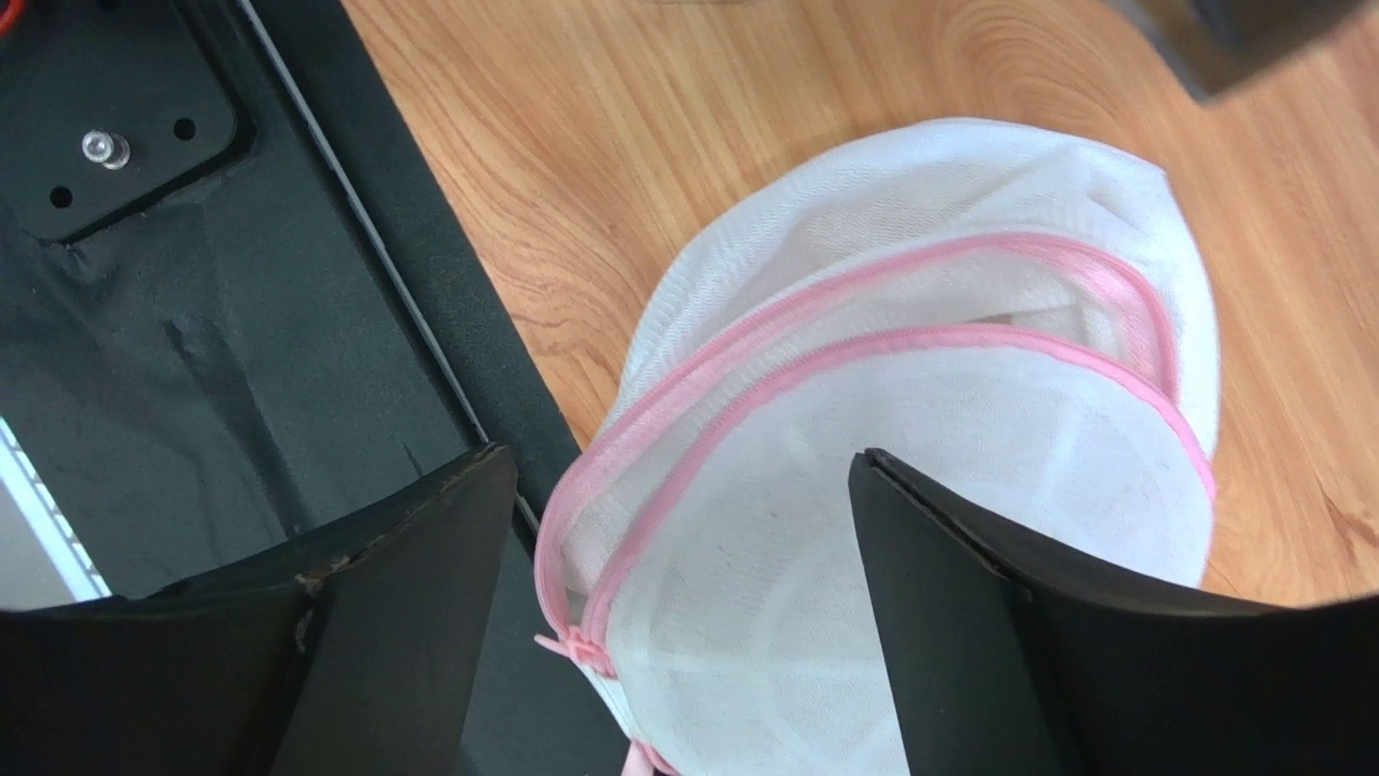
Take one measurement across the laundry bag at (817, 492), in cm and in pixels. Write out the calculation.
Real size ~ 19.6 cm
Endpoints: (568, 656), (1194, 245)
Size in pixels = sqrt((1194 - 568)**2 + (656 - 245)**2) = 749 px
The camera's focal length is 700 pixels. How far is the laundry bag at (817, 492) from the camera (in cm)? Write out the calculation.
Depth = focal length * real size / size in pixels = 700 * 19.6 / 749 = 18.3 cm
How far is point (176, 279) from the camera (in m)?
0.204
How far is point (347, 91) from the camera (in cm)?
20.8
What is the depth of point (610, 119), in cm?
20.7
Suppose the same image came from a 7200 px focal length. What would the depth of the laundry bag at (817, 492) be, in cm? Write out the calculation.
Depth = focal length * real size / size in pixels = 7200 * 19.6 / 749 = 188.4 cm
